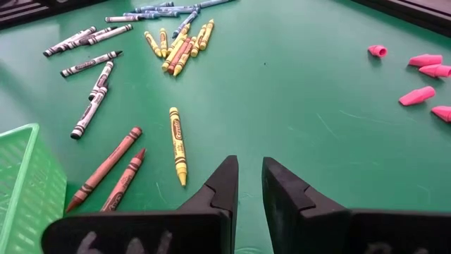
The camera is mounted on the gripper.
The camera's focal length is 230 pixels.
Suppose a depth-based mist overlay is applied to the picture. Which of the blue crayon at column 193, row 15 or the orange crayon at column 102, row 170 would be hidden more by the mist? Answer: the blue crayon
From the camera's point of view, which way should the gripper move to reach the blue crayon at column 193, row 15, right or left? Answer: left
If the photo were cut vertically halfway between the blue crayon at column 193, row 15 and the orange crayon at column 102, row 170, would the blue crayon at column 193, row 15 be on the left or right piece? Answer: right
If this photo were rotated 180 degrees, which side would the small green plastic basket at column 33, row 179 be on, left or right? Answer: right
If I tell you to grab whichever is farther right in the image, which do you take, the orange crayon at column 102, row 170 or the yellow crayon at column 176, row 126? Answer: the yellow crayon
